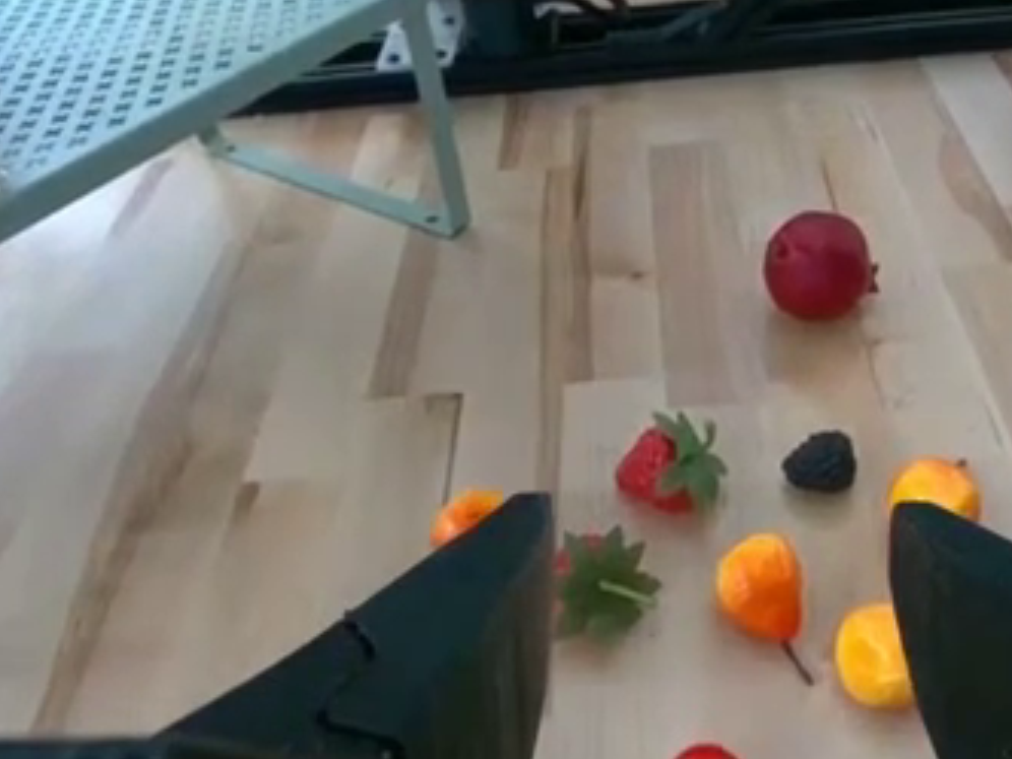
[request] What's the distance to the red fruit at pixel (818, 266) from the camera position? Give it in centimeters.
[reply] 42.3 centimeters
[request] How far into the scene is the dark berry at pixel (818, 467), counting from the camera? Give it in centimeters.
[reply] 36.3 centimeters
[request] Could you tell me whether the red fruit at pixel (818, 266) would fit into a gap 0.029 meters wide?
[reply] Nope
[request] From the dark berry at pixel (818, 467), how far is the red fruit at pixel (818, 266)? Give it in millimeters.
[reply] 100 millimeters
